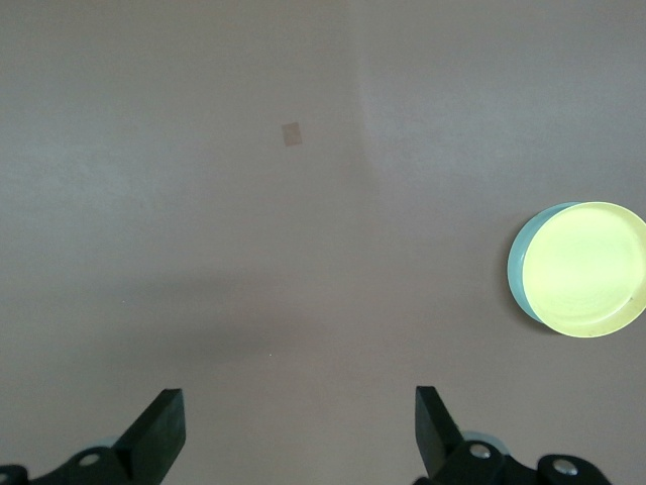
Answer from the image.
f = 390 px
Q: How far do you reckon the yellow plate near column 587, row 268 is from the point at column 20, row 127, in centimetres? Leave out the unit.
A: 81.9
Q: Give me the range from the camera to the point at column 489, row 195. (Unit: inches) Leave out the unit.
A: 21.5
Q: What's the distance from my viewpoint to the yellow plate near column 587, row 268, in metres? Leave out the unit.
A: 0.545
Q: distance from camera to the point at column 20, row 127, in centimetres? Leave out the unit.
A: 54.2
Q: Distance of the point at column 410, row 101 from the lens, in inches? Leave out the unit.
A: 20.9
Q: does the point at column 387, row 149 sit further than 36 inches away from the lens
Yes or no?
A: no
